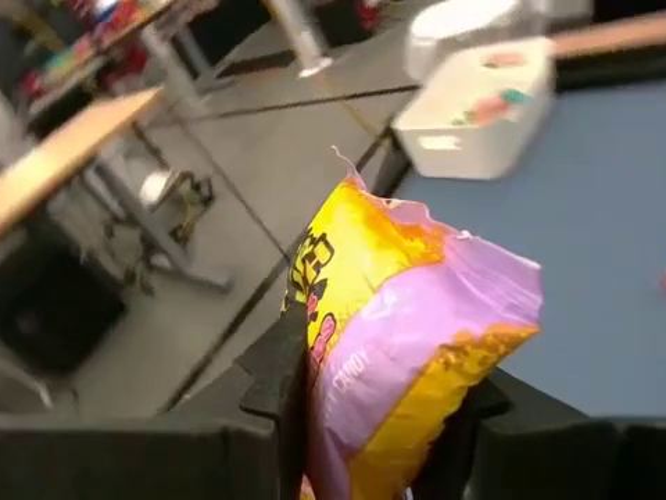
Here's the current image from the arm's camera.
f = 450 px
Operator: how far the yellow packet seen at (398, 346) from the point at (236, 195)
Robot: 9.6 feet
Operator: distance the point at (160, 310) and the point at (120, 38)
Robot: 8.9 feet
Operator: Is the point at (400, 31) or is the yellow packet seen at (398, 346) the farther one from the camera?
Robot: the point at (400, 31)
Operator: The point at (532, 182): less than 3.1 feet from camera?
Robot: yes
Operator: Compared to the point at (562, 20), how much farther from the lens is the point at (160, 310)?
Robot: 2.6 feet
Operator: When you look at this photo, can you tell me which of the two, the point at (120, 38) or the point at (236, 195), is positioned farther away from the camera that took it?
Robot: the point at (120, 38)
